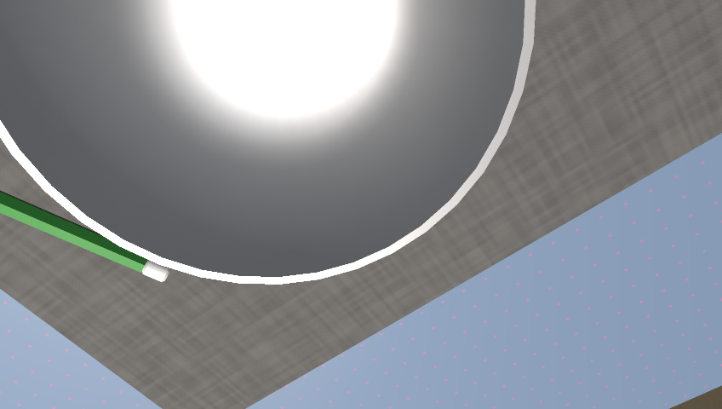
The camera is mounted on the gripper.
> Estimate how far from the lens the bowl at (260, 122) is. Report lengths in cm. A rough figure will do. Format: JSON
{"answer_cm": 19}
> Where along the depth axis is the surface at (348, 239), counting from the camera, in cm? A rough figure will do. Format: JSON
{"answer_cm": 18}
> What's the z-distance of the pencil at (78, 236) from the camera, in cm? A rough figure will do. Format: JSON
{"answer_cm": 21}
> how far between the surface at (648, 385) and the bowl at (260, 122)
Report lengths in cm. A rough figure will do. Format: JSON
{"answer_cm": 26}
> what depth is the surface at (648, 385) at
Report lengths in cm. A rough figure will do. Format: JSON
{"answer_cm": 29}
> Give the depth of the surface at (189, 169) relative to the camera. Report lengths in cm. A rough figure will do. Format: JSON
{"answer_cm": 19}
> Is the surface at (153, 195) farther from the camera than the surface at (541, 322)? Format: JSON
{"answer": false}
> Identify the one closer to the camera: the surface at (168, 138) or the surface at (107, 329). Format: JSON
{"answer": "surface at (168, 138)"}
